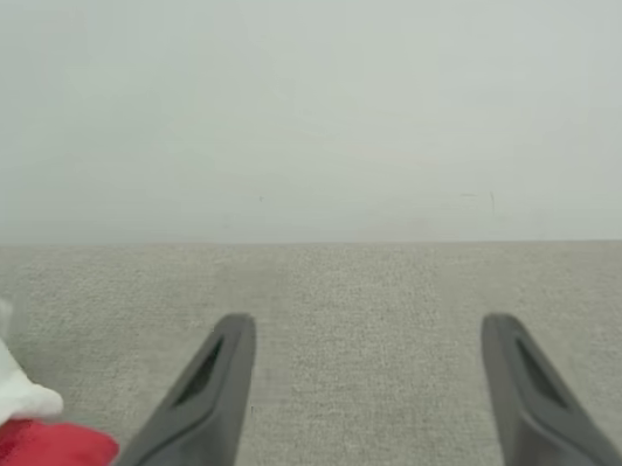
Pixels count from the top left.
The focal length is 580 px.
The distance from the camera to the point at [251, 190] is 23.3 inches.
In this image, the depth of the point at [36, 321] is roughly 12.7 inches.
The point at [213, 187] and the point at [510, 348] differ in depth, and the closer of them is the point at [510, 348].
